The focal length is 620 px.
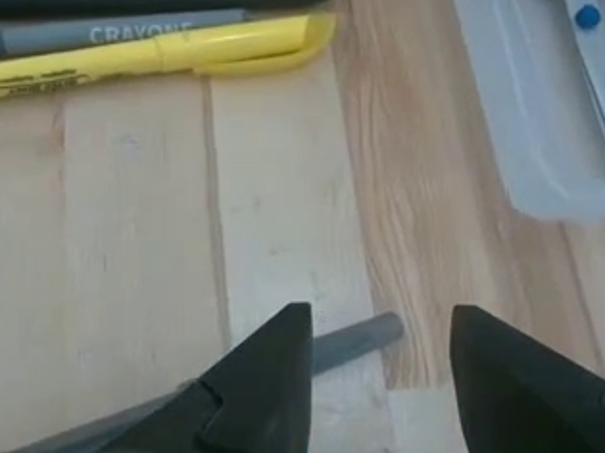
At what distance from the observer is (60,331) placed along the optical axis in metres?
0.16

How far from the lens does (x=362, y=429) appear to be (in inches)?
6.88

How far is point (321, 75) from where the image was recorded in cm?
21.5

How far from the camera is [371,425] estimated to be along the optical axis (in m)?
0.18

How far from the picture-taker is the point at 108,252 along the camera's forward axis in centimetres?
17.5

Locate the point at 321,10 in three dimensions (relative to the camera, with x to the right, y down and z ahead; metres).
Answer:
(0.007, -0.078, 0.226)

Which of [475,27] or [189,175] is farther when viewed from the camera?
[475,27]

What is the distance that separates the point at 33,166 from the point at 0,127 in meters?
0.01

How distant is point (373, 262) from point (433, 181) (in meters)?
0.04

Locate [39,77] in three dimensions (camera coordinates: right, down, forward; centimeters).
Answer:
(-7.5, -4.3, 18.1)

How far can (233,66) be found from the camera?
0.663 feet

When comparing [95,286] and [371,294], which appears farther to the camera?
[371,294]

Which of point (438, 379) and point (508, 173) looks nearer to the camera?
point (438, 379)

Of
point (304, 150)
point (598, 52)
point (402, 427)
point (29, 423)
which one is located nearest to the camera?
point (29, 423)

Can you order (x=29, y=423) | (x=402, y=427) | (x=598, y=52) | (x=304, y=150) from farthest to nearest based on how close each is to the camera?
1. (x=598, y=52)
2. (x=304, y=150)
3. (x=402, y=427)
4. (x=29, y=423)

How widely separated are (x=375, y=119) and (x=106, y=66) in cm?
8.8

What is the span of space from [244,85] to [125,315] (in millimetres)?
84

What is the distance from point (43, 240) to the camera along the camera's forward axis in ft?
0.56

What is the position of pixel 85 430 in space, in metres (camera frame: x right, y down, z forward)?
(-0.053, 0.050, 0.156)

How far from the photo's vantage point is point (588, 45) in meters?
0.25

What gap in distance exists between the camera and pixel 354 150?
20.7 cm

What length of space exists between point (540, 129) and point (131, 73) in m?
0.15
